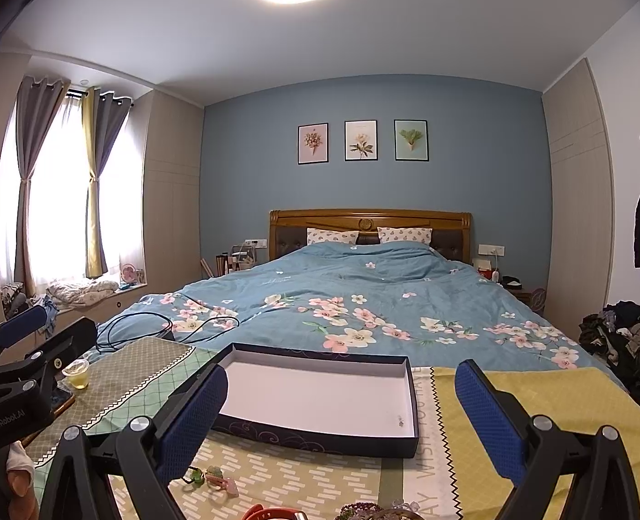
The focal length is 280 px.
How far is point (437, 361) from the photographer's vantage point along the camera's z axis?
56.4 centimetres

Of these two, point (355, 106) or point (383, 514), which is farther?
point (355, 106)

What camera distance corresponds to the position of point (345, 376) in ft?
1.314

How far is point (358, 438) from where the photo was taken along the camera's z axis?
9.05 inches

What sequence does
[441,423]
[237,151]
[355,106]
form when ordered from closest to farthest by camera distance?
[441,423] < [355,106] < [237,151]

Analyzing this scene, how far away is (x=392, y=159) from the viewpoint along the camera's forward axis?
2312 mm

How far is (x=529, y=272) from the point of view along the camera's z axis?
204.7 centimetres

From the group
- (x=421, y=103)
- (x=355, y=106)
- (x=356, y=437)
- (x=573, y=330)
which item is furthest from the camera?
(x=355, y=106)

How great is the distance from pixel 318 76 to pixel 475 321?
2.578 m

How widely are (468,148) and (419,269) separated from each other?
1314 mm

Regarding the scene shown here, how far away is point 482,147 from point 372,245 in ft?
4.490

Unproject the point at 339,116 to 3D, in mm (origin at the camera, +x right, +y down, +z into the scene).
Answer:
(163, -1355, 2400)

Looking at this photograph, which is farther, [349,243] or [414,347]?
[349,243]

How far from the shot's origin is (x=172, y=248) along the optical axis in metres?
2.577

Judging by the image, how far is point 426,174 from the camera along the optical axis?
7.356ft

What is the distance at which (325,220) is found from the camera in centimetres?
245.2

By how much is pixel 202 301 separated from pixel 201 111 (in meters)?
2.666

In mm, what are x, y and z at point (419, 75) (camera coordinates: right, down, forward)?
(895, -1788, 2132)

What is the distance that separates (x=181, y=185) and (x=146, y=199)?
50.8 cm

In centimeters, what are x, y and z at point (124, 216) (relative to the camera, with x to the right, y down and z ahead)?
(-190.9, -46.8, 223.6)

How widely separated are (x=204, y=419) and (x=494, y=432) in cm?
9.3

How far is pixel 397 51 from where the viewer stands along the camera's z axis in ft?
5.916

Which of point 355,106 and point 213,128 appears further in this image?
point 213,128
